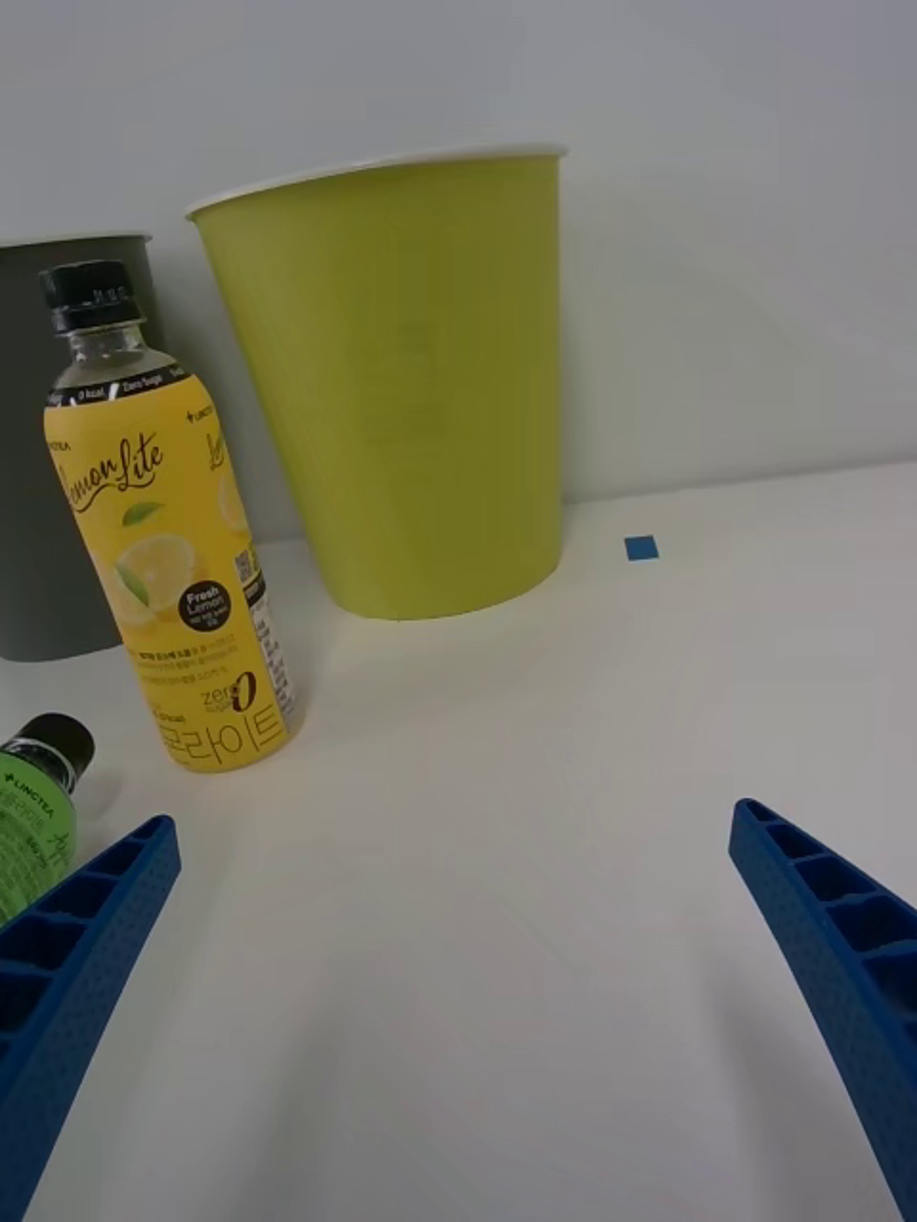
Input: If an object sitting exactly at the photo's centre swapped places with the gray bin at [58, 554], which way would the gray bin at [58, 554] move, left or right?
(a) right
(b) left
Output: (a)
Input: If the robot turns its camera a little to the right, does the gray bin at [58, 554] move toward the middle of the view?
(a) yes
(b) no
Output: (b)
